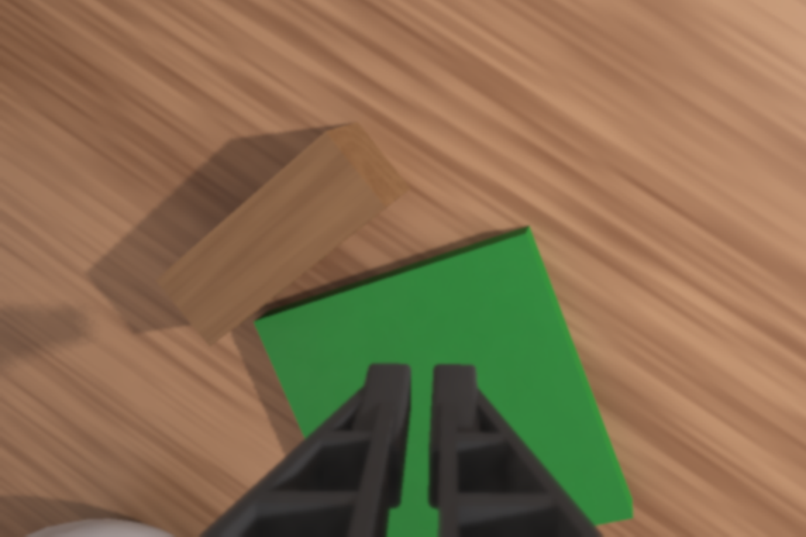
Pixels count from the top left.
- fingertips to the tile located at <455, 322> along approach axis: 74 mm
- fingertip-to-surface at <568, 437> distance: 92 mm
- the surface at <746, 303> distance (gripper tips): 109 mm
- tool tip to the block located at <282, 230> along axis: 69 mm
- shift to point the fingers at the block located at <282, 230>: 41 mm to the left, 10 mm up
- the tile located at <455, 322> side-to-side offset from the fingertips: 6 mm to the right
